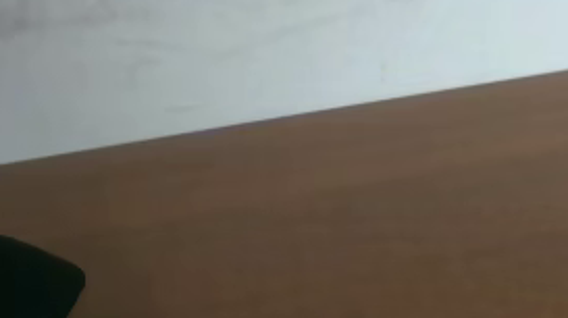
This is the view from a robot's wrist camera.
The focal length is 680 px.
Query: How far away from the viewer does the surface at (15,183) sit?
1) 1047 mm 2) 331 mm 3) 186 mm 4) 589 mm
Result: 4
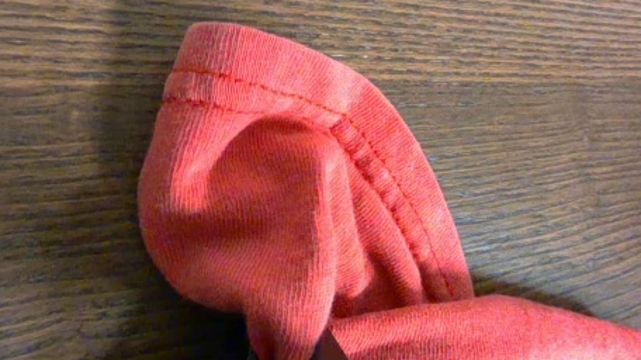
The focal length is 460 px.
Query: How far away from the viewer does the surface at (463,259) sit?
1) 127 mm 2) 201 mm
Result: 1
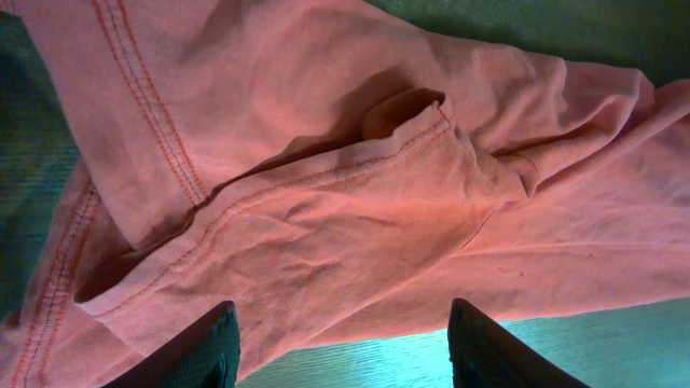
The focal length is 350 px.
Query: How far away from the viewer does the surface at (561,153) sit?
1) 617 mm 2) 194 mm 3) 346 mm
Result: 2
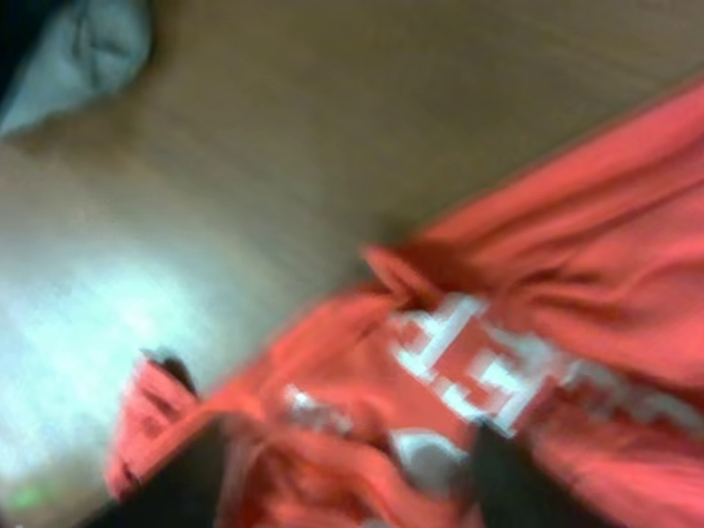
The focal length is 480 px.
Query: How far away from the viewer does the surface at (621,263) sit?
1) 226 mm 2) 413 mm
Result: 1
